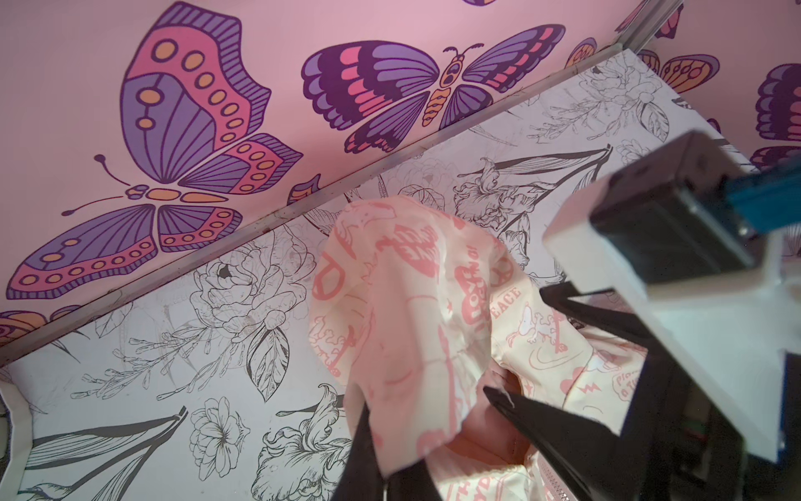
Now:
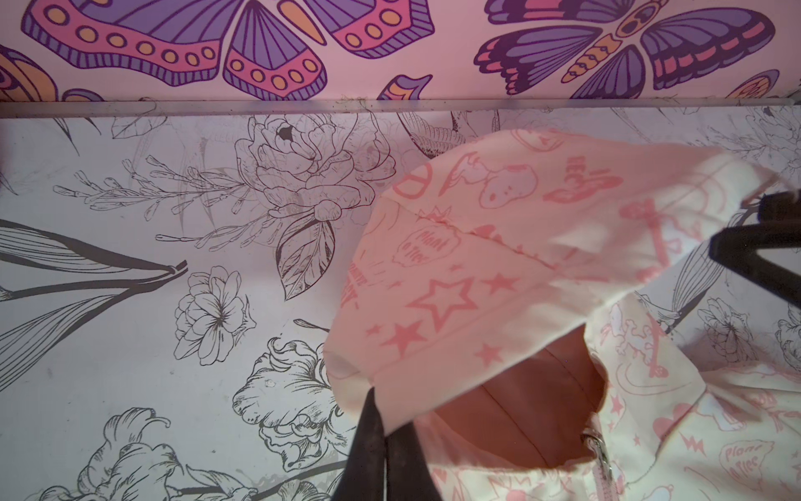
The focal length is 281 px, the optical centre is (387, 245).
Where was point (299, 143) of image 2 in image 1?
[237, 276]
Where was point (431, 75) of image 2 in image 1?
[319, 174]
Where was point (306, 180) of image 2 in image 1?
[251, 302]
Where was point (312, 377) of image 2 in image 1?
[302, 450]
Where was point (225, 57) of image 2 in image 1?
[159, 240]
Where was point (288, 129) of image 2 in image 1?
[225, 268]
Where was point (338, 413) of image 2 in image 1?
[329, 467]
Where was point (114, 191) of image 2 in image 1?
[115, 377]
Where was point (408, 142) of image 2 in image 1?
[319, 235]
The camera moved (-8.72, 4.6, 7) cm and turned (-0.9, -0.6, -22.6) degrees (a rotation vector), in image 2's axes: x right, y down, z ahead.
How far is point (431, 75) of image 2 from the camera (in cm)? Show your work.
Same point in image 1: (319, 174)
Lens distortion: small, but non-square pixels can throw off triangulation
Depth by eye ≈ 28.2 cm
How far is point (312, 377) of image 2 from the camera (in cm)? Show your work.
Same point in image 1: (302, 450)
Lens distortion: small, but non-square pixels can throw off triangulation
Depth by eye ≈ 20.3 cm
